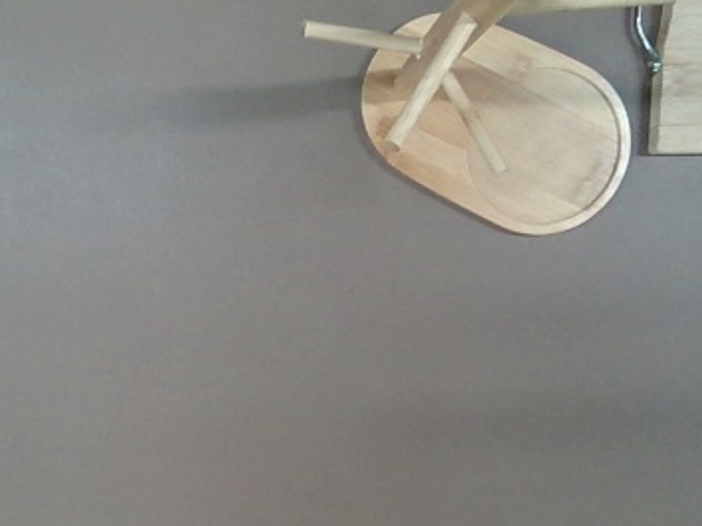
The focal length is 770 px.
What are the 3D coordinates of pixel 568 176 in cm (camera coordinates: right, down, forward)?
(17.0, -6.6, 64.1)

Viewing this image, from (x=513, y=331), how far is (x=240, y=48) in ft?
1.044

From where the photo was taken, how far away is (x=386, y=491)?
649 mm

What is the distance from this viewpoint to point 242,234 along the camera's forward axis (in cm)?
62.9

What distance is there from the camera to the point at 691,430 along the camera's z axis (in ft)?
2.195

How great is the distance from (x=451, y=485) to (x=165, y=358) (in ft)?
0.878

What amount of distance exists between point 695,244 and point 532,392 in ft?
0.576

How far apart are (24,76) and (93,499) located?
357 millimetres

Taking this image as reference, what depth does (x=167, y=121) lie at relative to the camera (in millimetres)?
621

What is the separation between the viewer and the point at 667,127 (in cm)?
63.8

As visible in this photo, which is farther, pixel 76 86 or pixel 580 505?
pixel 580 505

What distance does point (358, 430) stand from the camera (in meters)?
0.645

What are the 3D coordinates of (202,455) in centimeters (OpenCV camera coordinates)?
(-12.7, 16.5, 63.4)

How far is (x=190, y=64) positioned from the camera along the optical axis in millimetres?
620

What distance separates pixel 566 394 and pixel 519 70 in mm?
265

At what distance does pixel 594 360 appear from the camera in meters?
0.659

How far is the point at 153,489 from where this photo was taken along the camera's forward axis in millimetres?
632

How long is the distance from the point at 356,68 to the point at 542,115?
150mm

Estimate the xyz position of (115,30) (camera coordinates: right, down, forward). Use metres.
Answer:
(-0.188, -0.183, 0.614)

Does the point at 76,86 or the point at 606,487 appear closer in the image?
the point at 76,86
